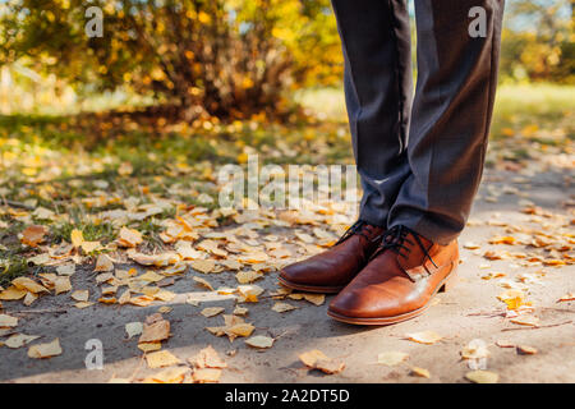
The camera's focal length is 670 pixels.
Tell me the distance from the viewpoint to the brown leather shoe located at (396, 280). Approx. 1131 mm.
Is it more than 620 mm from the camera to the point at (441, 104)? Yes.
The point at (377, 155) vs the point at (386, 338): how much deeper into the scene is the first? Approx. 184 mm.
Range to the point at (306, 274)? Approx. 1205 mm.
